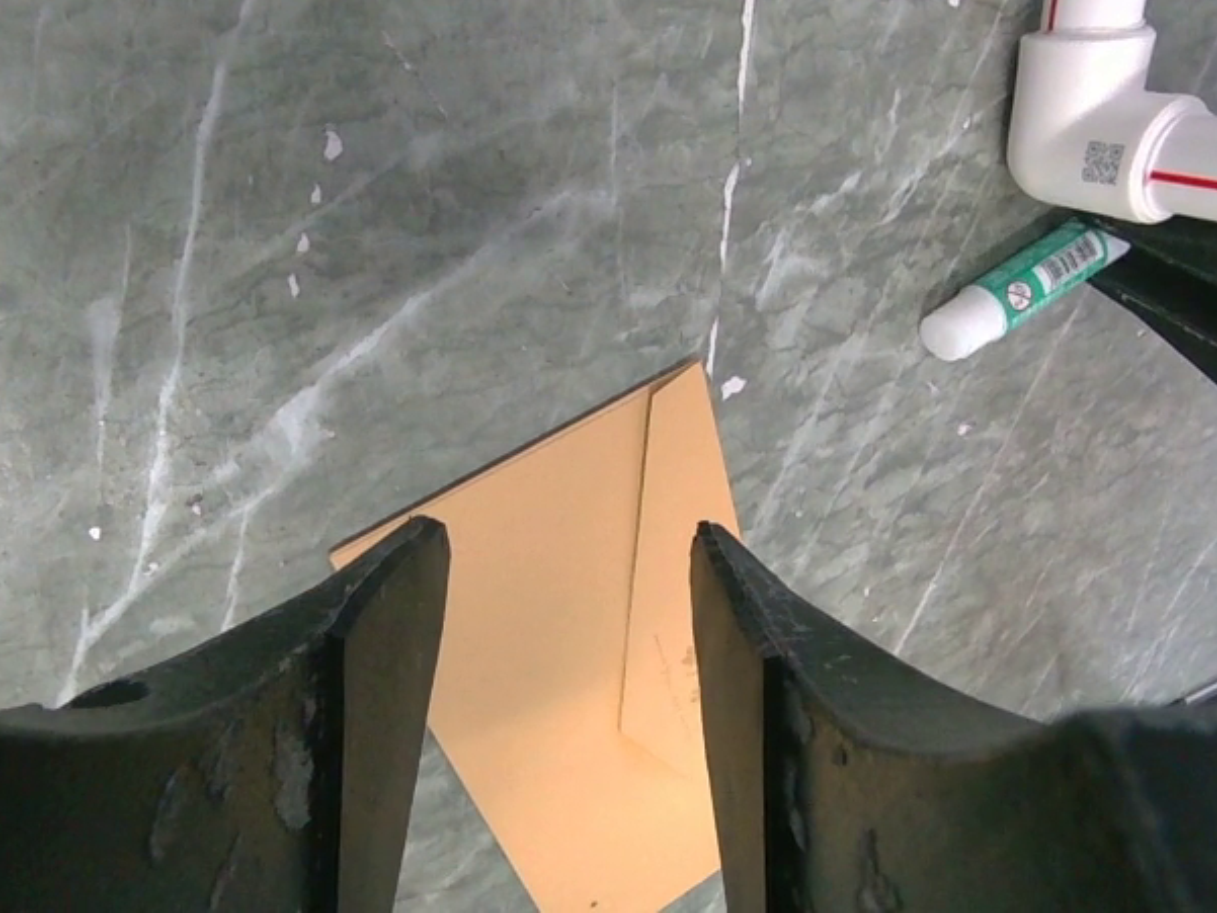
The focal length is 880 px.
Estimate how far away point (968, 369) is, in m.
0.30
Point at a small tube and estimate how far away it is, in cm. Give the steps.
Position in the image: (1080, 250)
Edge pixels: (929, 349), (1103, 231)
Size in the image = sqrt((1103 - 929)^2 + (349 - 231)^2) = 210 px
True size: about 7.1 cm
Depth = focal length * true size / size in the image = 880 * 7.1 / 210 = 29.8 cm
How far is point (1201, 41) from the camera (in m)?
0.30
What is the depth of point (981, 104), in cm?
25.8
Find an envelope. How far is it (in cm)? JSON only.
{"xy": [565, 685], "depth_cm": 26.8}
